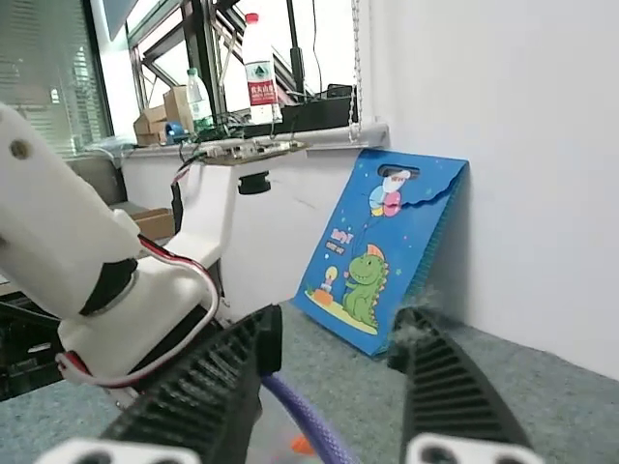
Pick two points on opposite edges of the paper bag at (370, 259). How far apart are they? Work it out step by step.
Actual size ≈ 25.9 cm
Endpoints: (336, 334), (419, 156)
Size in the image = √((419 − 336)² + (334 − 156)²) = 196 px
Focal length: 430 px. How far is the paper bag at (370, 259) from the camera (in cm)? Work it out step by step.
Distance from the camera = focal length × actual size ÷ size in the image = 430 × 25.9 ÷ 196 = 56.8 cm
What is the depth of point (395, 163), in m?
0.599
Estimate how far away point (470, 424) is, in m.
0.081
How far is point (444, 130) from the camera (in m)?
0.549
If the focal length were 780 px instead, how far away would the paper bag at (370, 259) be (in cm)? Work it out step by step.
Distance from the camera = focal length × actual size ÷ size in the image = 780 × 25.9 ÷ 196 = 103.1 cm
